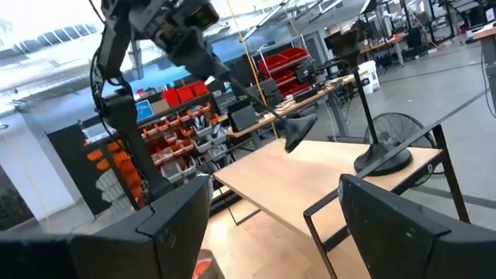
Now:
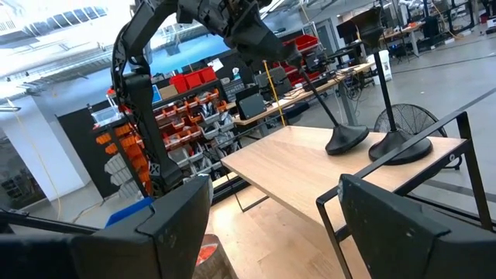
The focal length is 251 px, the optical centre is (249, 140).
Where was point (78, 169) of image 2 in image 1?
[68, 186]
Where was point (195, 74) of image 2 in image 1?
[187, 88]
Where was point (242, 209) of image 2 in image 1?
[236, 222]
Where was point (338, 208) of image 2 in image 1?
[325, 220]
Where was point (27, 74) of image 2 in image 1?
[16, 92]
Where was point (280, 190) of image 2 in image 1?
[271, 203]
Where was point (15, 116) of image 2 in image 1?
[3, 134]
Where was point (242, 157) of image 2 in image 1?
[234, 171]
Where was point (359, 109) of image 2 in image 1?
[349, 118]
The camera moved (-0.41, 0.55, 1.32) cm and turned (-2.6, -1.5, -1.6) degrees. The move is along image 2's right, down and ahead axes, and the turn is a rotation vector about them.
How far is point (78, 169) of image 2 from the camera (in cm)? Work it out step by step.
Same point in image 1: (68, 186)
Lens distortion: small
Without the rotation = (68, 186) rotated by (2.6, 1.5, 1.6) degrees = (78, 169)
Parallax in x = 78 - 78 = 0 px, too small to triangulate
Depth ≈ 447.4 cm
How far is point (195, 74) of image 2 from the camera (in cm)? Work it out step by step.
Same point in image 1: (187, 88)
Lens distortion: small
Without the rotation = (187, 88) rotated by (2.6, 1.5, 1.6) degrees = (195, 75)
Parallax in y = 75 - 74 = 1 px, too small to triangulate
Depth ≈ 228.5 cm
